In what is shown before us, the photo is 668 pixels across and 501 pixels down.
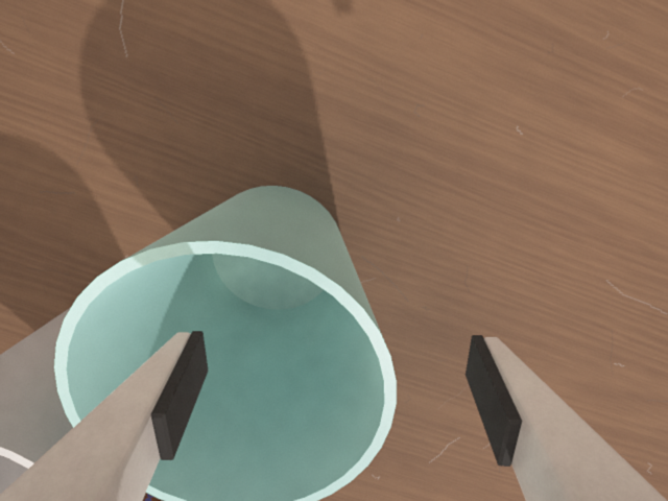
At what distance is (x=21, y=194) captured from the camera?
201 mm

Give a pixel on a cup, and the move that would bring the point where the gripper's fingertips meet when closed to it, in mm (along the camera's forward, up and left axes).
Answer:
(263, 343), offset (99, -18, 31)

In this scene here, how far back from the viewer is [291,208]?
15.8 cm

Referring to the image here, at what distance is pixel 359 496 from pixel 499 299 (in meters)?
0.147

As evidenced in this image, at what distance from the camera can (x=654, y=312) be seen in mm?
220

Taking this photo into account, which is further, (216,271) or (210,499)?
(216,271)

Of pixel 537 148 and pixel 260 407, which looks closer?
pixel 260 407

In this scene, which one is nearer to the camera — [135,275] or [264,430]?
[135,275]

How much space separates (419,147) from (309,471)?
0.129 meters

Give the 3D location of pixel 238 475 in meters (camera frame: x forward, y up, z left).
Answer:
(0.146, -0.071, 0.030)

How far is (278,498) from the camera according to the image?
13.8cm

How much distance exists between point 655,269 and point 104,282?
22.7 cm

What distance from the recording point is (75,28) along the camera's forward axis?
0.575ft

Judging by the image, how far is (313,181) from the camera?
19.7cm

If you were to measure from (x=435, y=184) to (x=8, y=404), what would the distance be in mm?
172

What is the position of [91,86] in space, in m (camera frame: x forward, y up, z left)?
(0.183, 0.066, 0.097)

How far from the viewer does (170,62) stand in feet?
0.588

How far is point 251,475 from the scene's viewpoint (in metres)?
0.145
